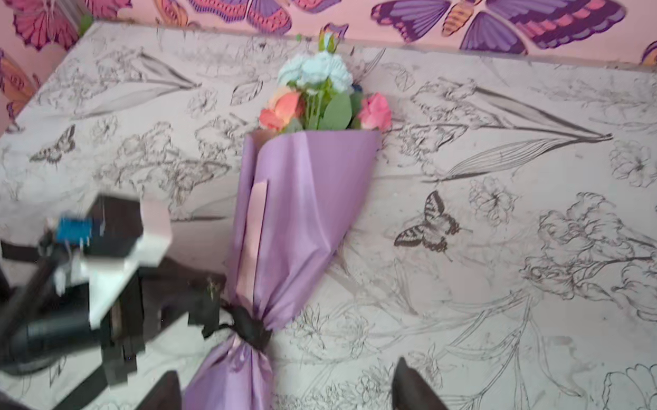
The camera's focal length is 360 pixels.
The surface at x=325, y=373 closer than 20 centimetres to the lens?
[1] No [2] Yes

[1] No

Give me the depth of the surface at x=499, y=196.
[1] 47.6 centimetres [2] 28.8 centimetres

[1] 47.6 centimetres

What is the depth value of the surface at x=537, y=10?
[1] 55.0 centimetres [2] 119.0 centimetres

[1] 55.0 centimetres

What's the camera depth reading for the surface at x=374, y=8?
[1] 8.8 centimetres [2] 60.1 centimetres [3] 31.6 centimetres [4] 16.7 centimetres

[2] 60.1 centimetres

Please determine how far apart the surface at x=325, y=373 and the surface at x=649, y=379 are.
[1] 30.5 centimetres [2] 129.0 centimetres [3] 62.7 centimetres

[1] 30.5 centimetres

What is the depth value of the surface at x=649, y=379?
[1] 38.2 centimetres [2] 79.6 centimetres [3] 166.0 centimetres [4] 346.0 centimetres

[1] 38.2 centimetres

